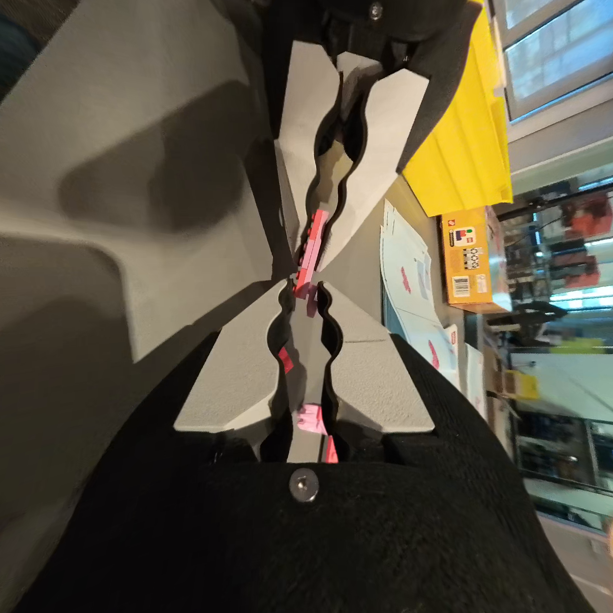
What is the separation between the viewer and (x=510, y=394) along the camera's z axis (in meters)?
2.584

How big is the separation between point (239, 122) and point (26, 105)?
0.098 m

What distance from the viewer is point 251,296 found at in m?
0.150

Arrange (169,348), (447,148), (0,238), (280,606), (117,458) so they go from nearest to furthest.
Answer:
(280,606) < (117,458) < (0,238) < (169,348) < (447,148)

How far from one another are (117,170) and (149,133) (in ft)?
0.085

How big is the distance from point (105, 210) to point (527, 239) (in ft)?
14.548

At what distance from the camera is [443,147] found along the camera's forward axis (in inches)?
11.37

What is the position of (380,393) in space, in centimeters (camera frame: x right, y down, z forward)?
(2.1, 2.5, 7.3)

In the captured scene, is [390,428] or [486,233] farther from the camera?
[486,233]

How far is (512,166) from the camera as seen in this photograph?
2.680m

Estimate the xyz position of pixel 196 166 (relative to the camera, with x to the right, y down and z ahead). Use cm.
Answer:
(-5.7, -7.3, 13.4)

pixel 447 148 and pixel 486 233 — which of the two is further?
pixel 486 233

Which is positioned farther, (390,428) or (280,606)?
(390,428)

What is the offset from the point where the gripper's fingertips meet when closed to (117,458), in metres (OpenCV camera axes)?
(-0.043, 0.048, -0.095)

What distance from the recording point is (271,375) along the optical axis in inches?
3.09

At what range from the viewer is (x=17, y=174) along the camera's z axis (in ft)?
0.286

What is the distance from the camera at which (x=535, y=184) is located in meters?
2.775

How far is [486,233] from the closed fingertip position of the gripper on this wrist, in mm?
381

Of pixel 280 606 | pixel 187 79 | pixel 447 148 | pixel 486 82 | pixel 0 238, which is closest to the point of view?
pixel 280 606

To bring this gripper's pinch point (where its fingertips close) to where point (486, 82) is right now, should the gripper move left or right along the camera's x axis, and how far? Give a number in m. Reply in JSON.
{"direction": "right", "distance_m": 0.269}

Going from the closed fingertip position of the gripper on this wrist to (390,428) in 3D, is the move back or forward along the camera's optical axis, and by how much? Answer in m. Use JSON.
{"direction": "back", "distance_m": 0.089}

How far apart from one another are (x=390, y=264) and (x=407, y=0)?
202mm

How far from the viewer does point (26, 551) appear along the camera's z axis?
0.260 feet

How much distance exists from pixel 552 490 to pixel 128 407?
23.182 feet

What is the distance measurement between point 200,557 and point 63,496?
0.082 m

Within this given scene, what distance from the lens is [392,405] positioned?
69 millimetres

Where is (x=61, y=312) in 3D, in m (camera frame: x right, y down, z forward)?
(-0.087, 0.002, 0.091)
